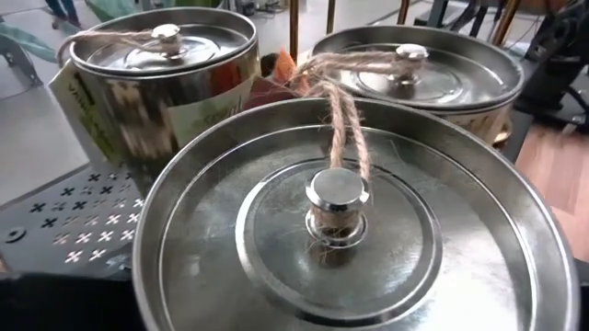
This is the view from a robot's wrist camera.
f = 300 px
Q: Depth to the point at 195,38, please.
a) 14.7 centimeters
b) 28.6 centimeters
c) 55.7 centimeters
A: a
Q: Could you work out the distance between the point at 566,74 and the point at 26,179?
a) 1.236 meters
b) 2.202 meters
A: b
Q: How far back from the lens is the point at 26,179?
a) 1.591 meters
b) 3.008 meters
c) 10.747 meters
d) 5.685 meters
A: a
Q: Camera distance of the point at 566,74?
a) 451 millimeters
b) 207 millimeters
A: a
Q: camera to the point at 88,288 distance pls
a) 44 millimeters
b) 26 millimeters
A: a
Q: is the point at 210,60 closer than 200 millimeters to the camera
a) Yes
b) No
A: a
